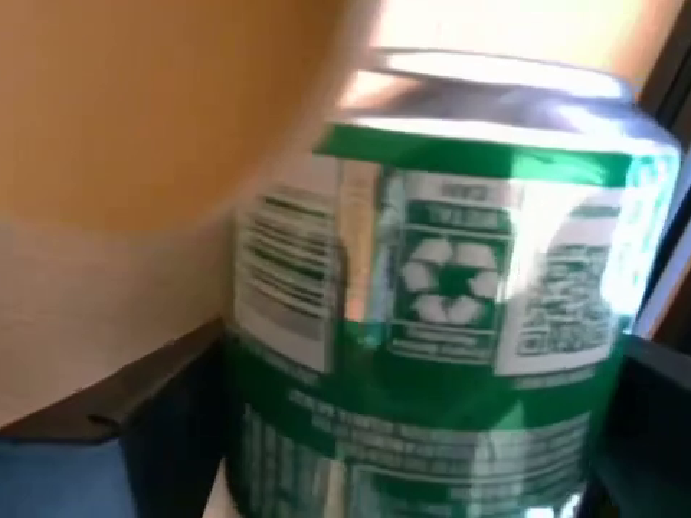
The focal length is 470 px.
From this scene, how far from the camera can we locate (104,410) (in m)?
0.064

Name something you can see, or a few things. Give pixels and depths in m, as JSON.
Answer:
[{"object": "green can", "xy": [452, 301], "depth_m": 0.062}]

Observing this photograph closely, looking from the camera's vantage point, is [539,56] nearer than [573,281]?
No

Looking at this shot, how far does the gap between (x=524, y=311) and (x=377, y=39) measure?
0.063 m

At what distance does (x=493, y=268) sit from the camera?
0.061m

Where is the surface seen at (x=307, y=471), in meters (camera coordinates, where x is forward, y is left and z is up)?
(0.073, 0.006, -0.033)

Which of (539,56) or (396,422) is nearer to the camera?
(396,422)

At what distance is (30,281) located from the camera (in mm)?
96

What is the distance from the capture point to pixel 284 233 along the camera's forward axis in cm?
6.9

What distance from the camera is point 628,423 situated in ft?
0.263

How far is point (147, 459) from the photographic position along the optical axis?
67 millimetres

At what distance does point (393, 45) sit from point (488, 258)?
5.6cm

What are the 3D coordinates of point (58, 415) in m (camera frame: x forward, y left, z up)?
(0.063, 0.038, -0.021)

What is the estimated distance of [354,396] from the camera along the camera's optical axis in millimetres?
67

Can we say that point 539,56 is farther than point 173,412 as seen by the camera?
Yes

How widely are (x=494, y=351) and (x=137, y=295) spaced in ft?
0.251

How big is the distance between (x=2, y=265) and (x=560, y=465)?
4.28 inches

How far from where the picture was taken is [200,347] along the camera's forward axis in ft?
0.284
